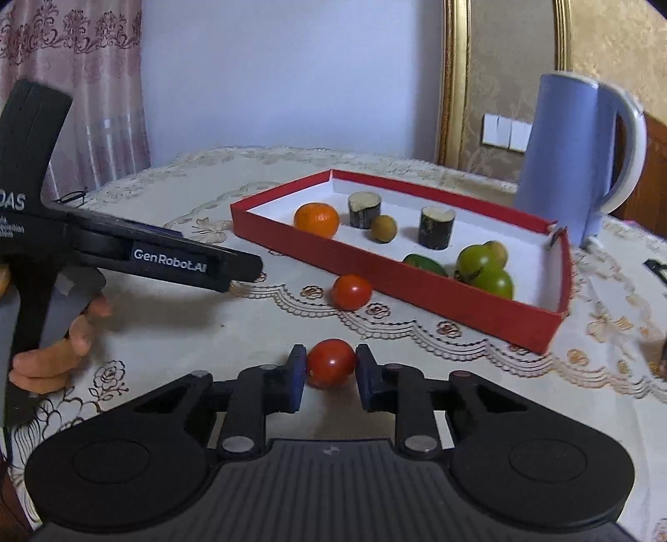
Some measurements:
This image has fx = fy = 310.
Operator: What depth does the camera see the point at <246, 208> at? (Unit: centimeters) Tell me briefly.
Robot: In camera coordinates, the point at <246, 208> has a depth of 32.9 cm.
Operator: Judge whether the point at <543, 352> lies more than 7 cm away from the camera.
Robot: Yes
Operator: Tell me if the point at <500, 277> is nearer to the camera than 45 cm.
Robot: Yes
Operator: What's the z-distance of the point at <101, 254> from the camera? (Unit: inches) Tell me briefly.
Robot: The point at <101, 254> has a depth from the camera of 4.0 in.
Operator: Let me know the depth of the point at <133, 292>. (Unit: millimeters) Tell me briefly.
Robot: The point at <133, 292> has a depth from the camera of 235 mm.
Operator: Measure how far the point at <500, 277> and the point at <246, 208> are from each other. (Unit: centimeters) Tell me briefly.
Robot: The 3D distance between the point at <500, 277> and the point at <246, 208> comes to 26.0 cm.
